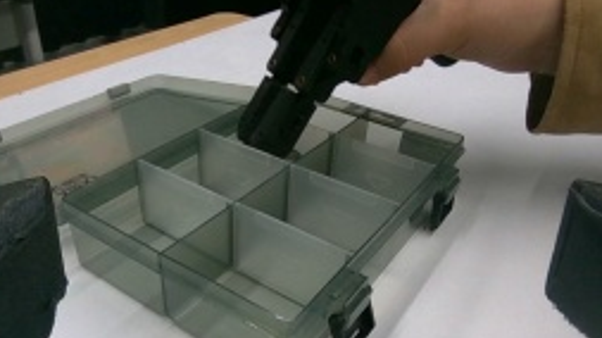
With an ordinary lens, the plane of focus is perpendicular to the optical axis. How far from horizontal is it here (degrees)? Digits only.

61

